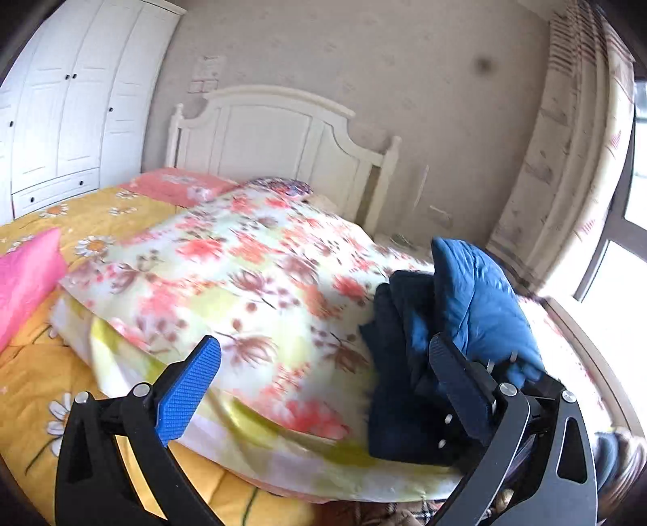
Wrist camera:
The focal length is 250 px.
### I'd like the distance from the camera to pixel (x=269, y=100).
1.193 metres or so.

### Depth reading at the floral quilt at (x=251, y=275)?
It's 0.356 metres away.

### Depth order question: does the white headboard at (x=279, y=137) come after the salmon pillow at (x=178, y=186) going away from the camera?
Yes

### I'd like the distance from the camera to pixel (x=453, y=79).
About 0.955 metres.

### What's the distance to pixel (x=309, y=62) from the camera position?
Looks like 1.086 metres.

